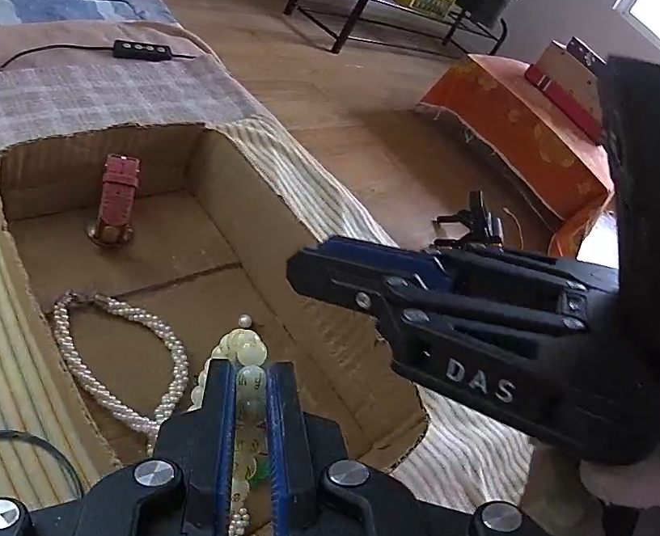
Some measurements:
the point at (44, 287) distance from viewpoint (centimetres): 26.0
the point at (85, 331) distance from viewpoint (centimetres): 25.9
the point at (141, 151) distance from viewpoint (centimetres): 32.2
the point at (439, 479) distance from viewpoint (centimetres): 31.8
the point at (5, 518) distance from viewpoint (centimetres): 5.8
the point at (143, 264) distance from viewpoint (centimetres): 30.8
